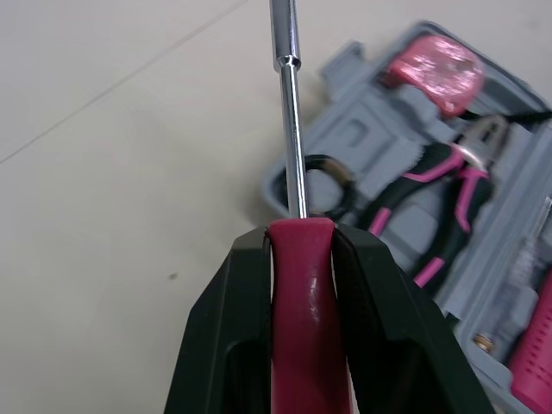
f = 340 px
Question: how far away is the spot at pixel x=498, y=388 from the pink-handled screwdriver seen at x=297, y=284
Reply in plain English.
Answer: About 0.149 m apart.

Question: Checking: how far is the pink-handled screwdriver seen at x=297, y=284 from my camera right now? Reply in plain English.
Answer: Depth: 0.082 m.

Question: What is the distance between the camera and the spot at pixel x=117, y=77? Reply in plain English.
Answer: Close to 0.231 m.

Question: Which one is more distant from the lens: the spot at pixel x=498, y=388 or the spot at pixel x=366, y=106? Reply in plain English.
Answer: The spot at pixel x=366, y=106 is further.

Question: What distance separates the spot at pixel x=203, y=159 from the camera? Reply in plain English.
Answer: That's 0.208 m.

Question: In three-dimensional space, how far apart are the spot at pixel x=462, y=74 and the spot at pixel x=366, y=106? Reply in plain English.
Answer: It's about 0.077 m.

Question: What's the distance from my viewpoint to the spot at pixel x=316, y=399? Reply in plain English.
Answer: Close to 0.074 m.

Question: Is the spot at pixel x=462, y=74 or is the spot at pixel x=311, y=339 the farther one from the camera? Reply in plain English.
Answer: The farther one is the spot at pixel x=462, y=74.

